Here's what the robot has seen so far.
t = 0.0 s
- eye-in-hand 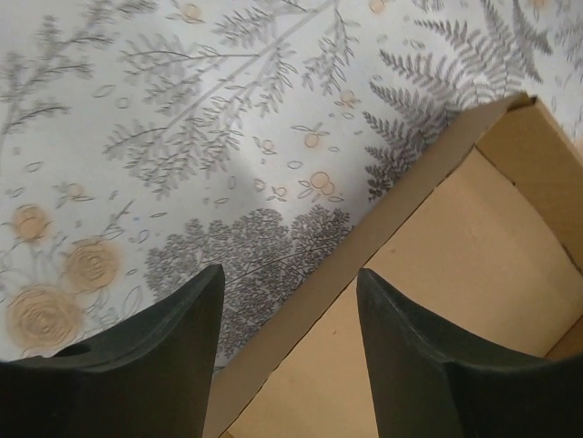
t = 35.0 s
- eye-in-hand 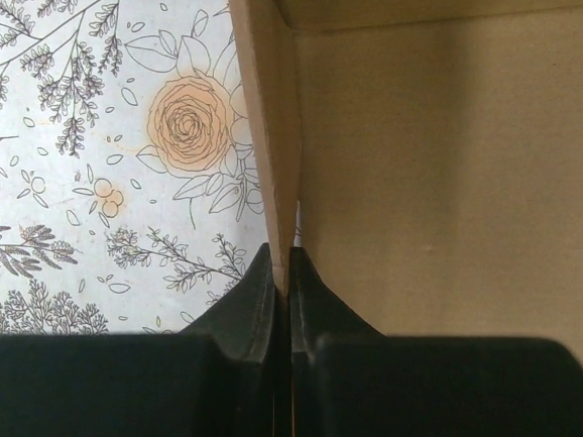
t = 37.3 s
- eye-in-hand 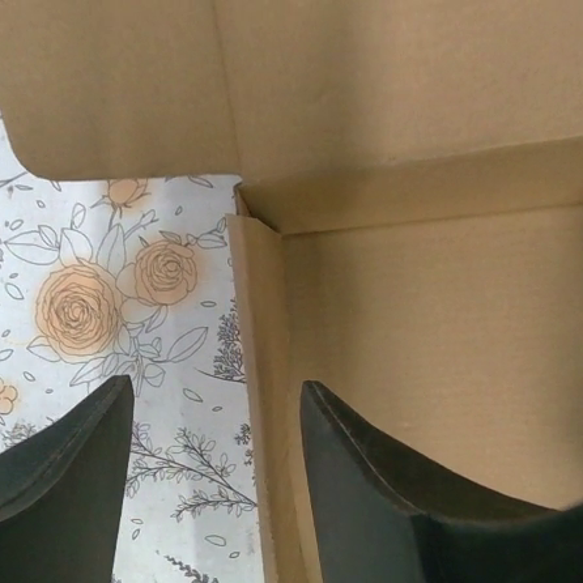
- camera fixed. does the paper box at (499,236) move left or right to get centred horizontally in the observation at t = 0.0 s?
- Left.
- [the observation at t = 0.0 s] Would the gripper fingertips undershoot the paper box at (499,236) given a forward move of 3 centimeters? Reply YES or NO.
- YES.
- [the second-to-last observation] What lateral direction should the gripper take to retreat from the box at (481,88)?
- Left.
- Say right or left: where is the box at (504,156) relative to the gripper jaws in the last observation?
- Right.
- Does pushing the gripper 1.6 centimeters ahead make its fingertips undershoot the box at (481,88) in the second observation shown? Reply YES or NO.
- YES.
